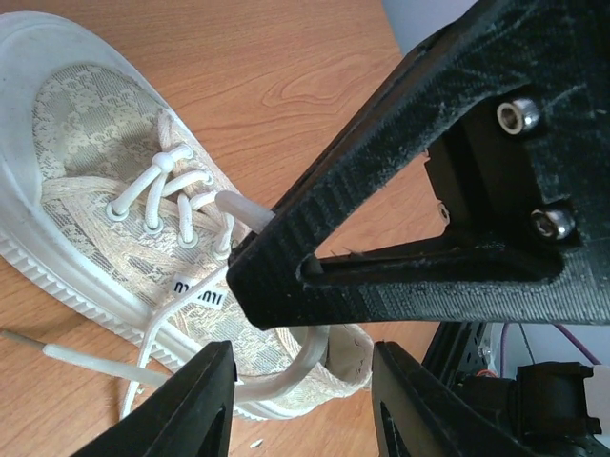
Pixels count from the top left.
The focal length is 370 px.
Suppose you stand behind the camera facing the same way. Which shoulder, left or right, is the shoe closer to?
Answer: left
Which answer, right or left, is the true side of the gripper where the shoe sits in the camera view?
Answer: left
